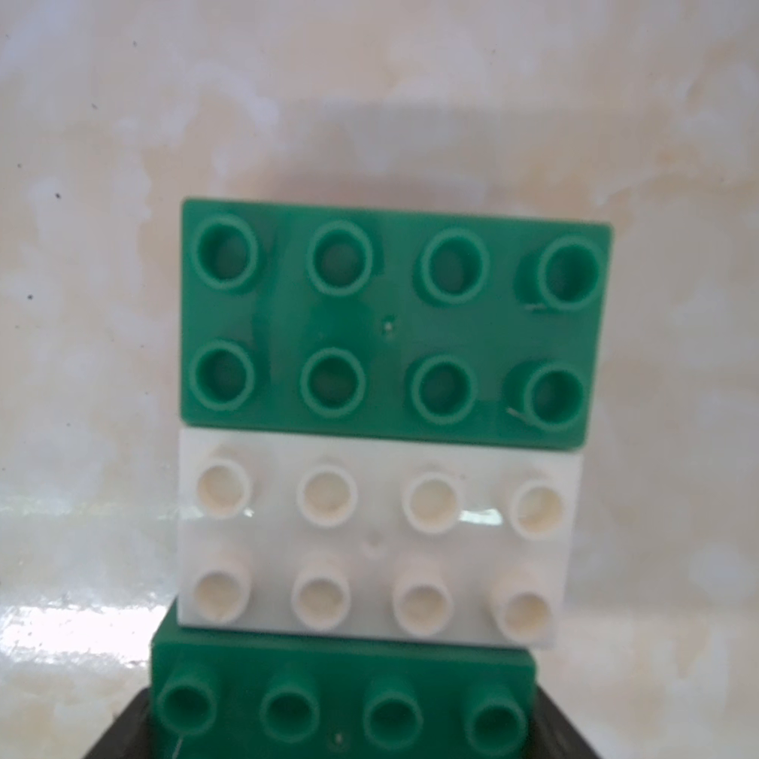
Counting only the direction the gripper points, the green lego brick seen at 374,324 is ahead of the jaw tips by 11 mm.
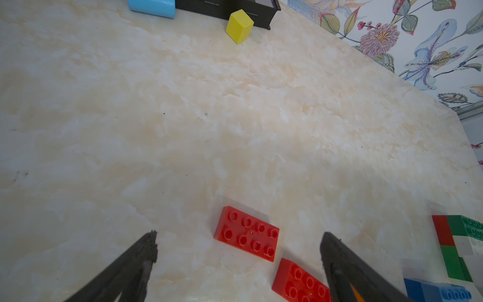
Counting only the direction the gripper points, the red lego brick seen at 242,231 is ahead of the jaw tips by 57 mm.
